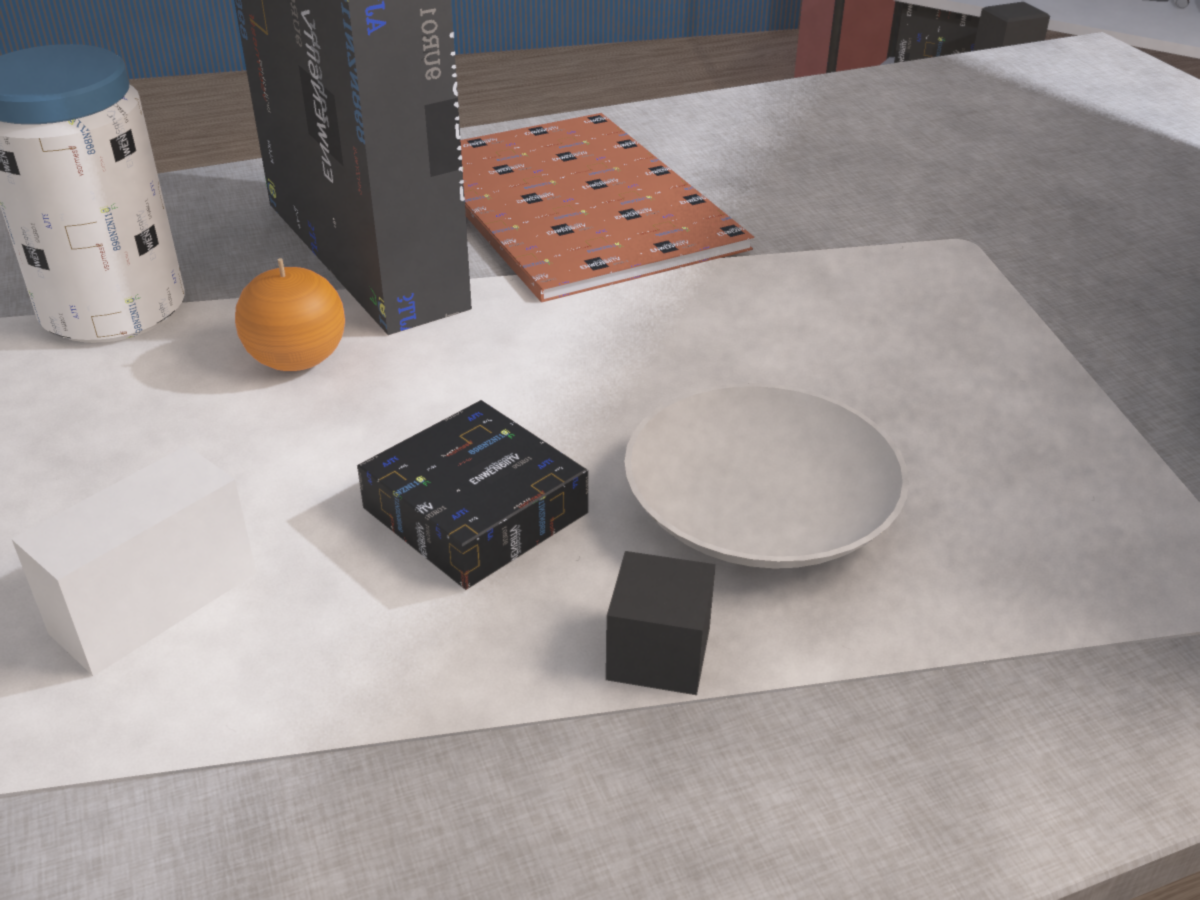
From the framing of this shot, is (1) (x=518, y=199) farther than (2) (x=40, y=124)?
Yes

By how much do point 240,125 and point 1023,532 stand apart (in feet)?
8.180

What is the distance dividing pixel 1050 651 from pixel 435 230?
1.306 feet

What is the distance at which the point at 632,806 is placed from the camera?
0.469 metres

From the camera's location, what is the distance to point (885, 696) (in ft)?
1.681

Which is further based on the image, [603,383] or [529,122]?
[529,122]

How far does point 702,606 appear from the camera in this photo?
1.627 ft

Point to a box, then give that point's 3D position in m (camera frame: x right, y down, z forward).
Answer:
[473,492], at (-0.059, 0.020, 0.567)

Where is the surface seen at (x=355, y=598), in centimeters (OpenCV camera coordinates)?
(-11.0, 6.7, 55.3)

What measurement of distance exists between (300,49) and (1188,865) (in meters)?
0.592

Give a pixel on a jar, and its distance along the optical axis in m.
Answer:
(84, 195), 0.655 m

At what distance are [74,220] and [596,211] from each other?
33.0 cm

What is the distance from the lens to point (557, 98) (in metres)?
2.872

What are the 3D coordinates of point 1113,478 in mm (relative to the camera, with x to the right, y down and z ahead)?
(262, 15, 624)

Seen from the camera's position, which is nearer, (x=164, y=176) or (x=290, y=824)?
(x=290, y=824)

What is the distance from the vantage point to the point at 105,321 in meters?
0.701

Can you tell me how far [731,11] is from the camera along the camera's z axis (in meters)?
3.185

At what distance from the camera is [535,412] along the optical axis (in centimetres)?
66.5

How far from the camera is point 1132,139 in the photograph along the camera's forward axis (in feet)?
3.134
